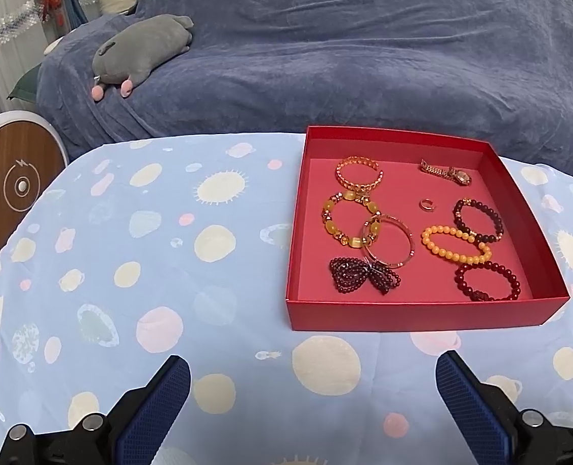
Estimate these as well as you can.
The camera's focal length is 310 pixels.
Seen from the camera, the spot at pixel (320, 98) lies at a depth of 764 mm.
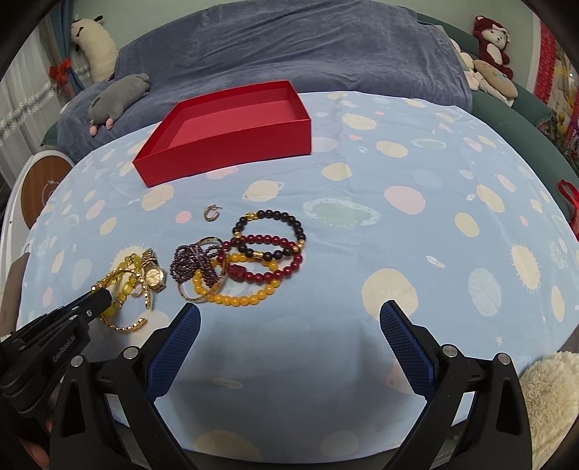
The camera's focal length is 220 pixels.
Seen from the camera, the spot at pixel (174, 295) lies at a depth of 172 mm.
